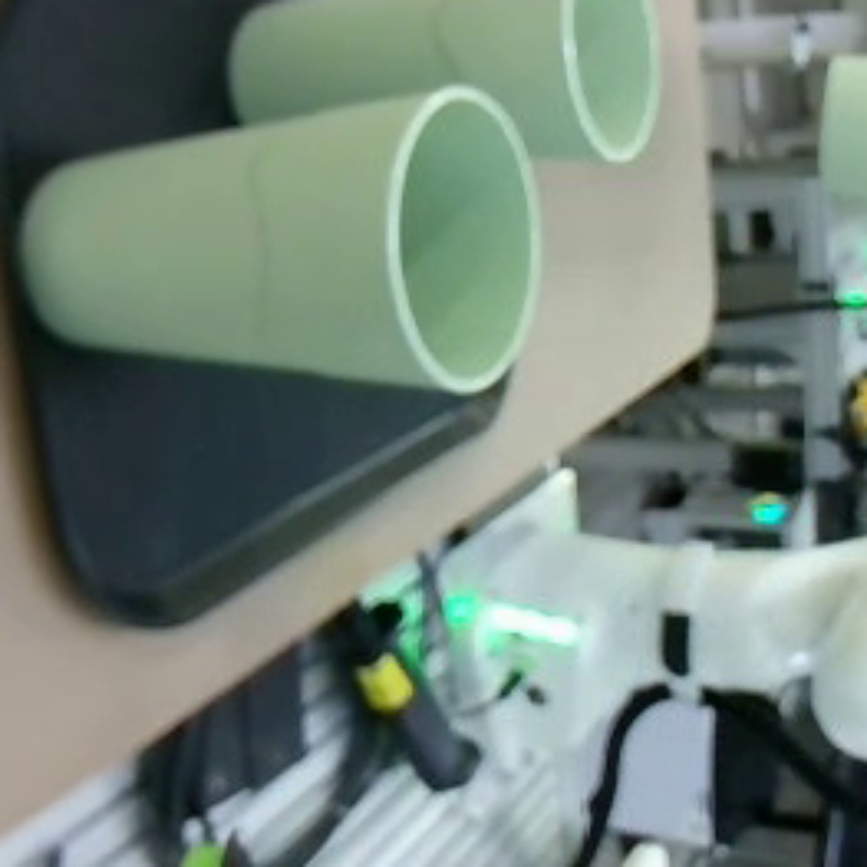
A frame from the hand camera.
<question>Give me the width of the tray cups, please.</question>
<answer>74 millimetres, roughly.</answer>
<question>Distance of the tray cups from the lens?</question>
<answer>It's about 319 millimetres away.</answer>
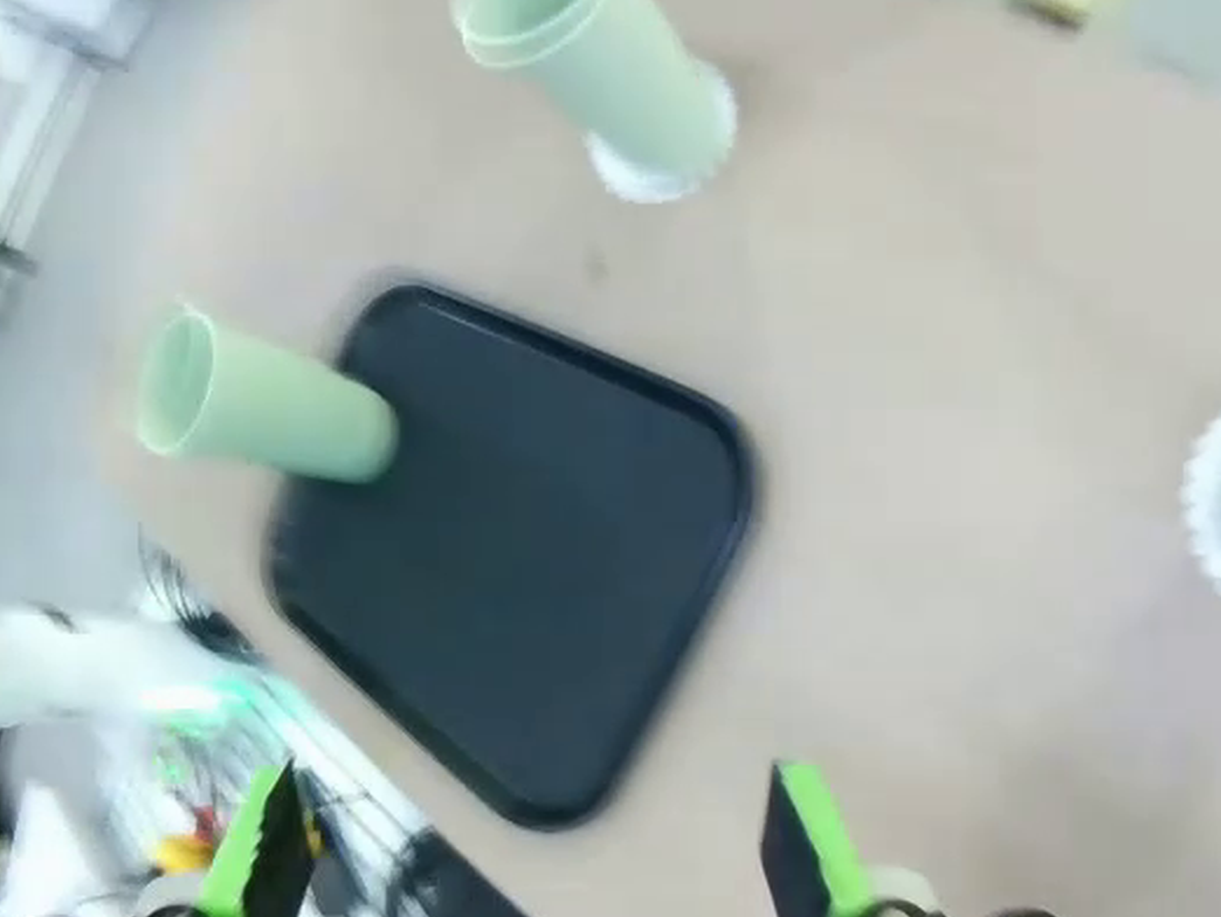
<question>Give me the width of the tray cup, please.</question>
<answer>73 millimetres, roughly.</answer>
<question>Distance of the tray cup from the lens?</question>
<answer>It's about 473 millimetres away.</answer>
